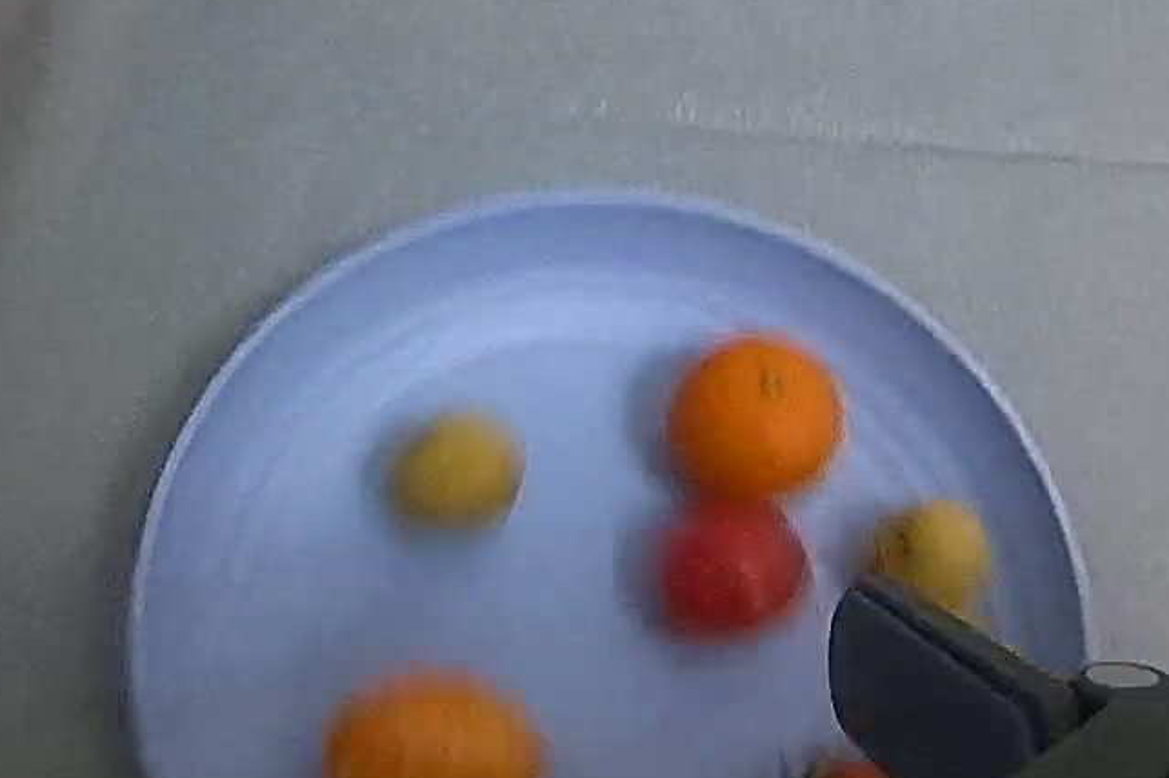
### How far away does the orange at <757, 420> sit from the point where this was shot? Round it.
27 cm.

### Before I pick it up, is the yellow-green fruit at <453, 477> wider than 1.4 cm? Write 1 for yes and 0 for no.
1

